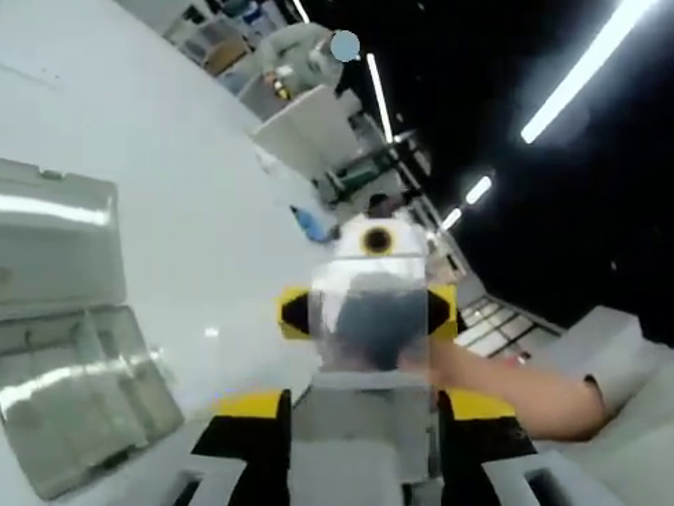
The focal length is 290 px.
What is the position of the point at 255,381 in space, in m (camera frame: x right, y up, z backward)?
(-0.120, -0.182, -0.382)

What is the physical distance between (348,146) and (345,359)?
1.620m

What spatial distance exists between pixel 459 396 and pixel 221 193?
64.1 cm

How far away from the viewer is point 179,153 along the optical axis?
1.731 feet

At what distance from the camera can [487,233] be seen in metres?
4.875

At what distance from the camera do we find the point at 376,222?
239 millimetres

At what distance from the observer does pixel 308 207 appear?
4.373 ft

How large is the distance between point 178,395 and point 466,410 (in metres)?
0.293

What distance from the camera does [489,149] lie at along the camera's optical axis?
3.511 meters

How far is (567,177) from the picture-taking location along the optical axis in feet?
7.993

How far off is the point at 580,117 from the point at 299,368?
3094 mm

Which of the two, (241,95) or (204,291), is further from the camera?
(241,95)

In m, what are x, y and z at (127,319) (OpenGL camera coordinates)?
(-0.188, -0.055, -0.207)

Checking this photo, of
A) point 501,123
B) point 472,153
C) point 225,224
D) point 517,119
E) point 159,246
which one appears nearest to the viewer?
point 159,246

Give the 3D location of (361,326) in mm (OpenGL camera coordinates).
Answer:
(10, -30, -118)

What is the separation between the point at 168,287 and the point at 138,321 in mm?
80

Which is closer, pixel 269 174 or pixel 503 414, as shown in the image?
pixel 503 414

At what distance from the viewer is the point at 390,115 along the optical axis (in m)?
5.084

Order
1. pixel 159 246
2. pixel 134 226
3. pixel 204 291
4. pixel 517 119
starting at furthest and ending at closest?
1. pixel 517 119
2. pixel 204 291
3. pixel 159 246
4. pixel 134 226

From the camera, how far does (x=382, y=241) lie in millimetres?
236

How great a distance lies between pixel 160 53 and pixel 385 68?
4.746 m

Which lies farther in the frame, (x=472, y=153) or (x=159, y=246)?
(x=472, y=153)

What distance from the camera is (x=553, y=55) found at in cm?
167.5
